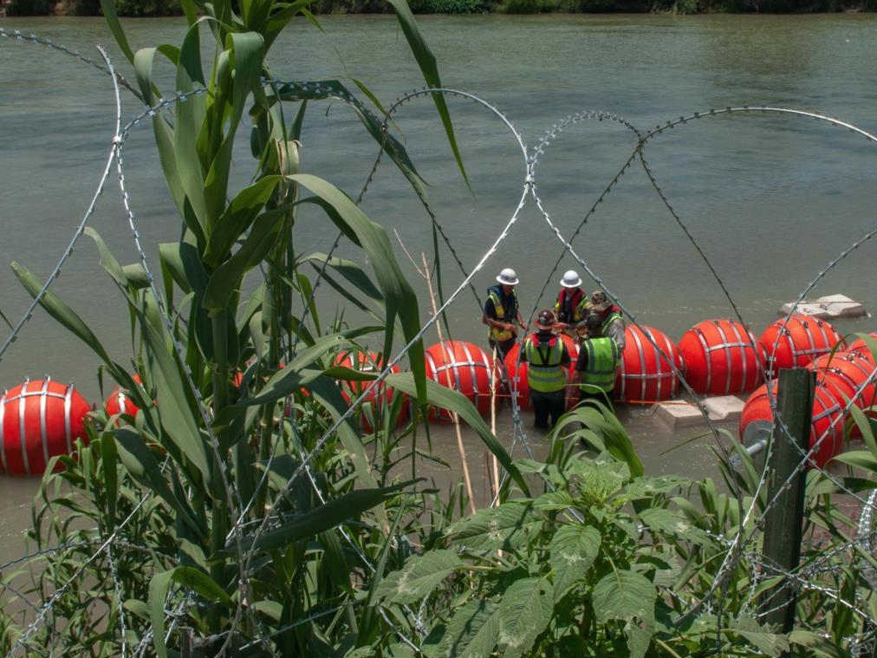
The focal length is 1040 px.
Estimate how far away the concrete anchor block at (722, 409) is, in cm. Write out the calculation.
Edge pixels: (701, 406), (744, 402)
Actual size: about 34.8 cm
Size in the image = sqrt((744 - 701)^2 + (406 - 402)^2) = 43 px
Distance from the camera = focal length * actual size / size in the image = 1040 * 34.8 / 43 = 841.7 cm
